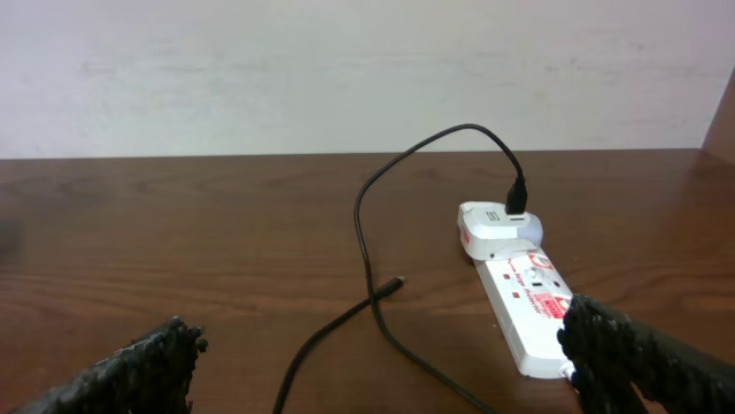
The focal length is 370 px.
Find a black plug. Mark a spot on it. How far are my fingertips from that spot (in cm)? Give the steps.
Where the fingertips would meet: at (363, 342), depth ≈ 9.5 cm
Black plug: at (517, 194), depth ≈ 33.6 cm
Ahead = object depth − fingertip depth = 33.6 − 9.5 = 24.1 cm
Right of the fingertips ≈ 13.9 cm
Down from the fingertips ≈ -4.4 cm
Straight-line distance = √(ahead² + right² + down²) = √(24.1² + 13.9² + (-4.4)²) = 28.2 cm
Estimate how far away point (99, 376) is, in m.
0.067
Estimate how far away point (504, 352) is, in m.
0.284
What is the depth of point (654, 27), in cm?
51.2
